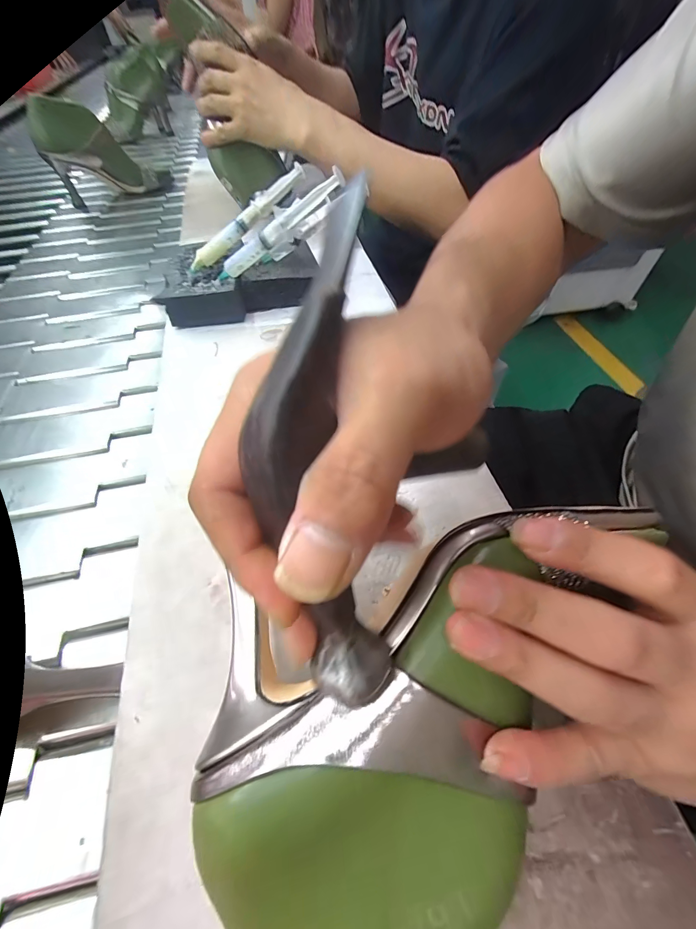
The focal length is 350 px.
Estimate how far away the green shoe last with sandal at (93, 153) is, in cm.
71.3
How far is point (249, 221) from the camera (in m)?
0.369
